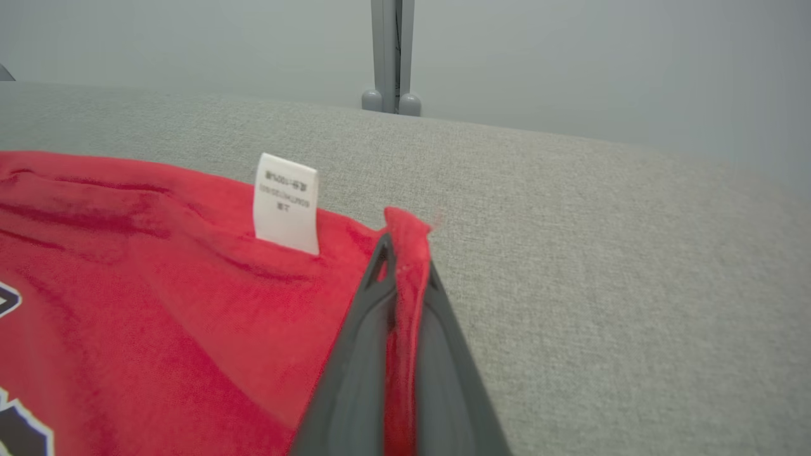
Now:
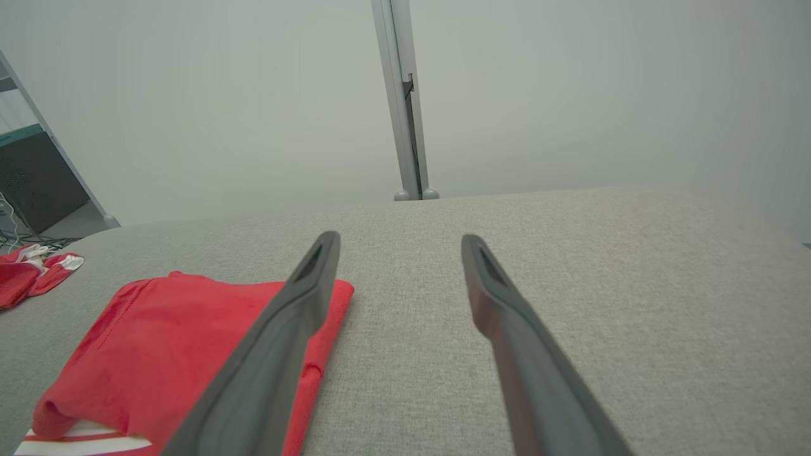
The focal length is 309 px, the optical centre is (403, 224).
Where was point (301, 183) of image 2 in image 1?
[235, 53]
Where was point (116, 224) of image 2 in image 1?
[9, 76]
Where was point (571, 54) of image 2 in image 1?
out of view
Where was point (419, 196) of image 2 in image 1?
[395, 101]
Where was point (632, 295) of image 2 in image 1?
[698, 397]
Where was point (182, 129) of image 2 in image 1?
out of view
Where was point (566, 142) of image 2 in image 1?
[607, 65]
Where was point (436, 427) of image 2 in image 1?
out of view
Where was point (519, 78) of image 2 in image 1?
out of view
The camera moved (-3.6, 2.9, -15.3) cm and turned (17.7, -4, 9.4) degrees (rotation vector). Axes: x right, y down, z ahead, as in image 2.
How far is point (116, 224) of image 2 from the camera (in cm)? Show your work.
Match in image 1: (9, 76)
Lens distortion: too large to triangulate
Depth by eye ≈ 96.6 cm
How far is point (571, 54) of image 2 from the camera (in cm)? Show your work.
Match in image 1: out of view, so can't triangulate
Depth by eye ≈ 55.0 cm
